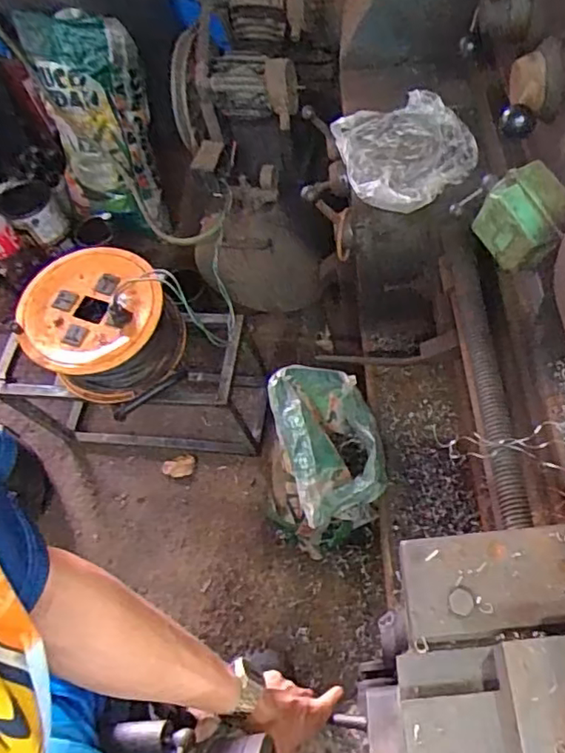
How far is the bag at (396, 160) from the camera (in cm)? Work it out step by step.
Opposite edges: (347, 180), (472, 134)
Physical size ≈ 21.2 cm
Apparent size = √((472 − 347)² + (180 − 134)²) = 133 px
Focal length ≈ 590 px
Distance = focal length × physical size / apparent size = 590 × 21.2 / 133 = 94.0 cm
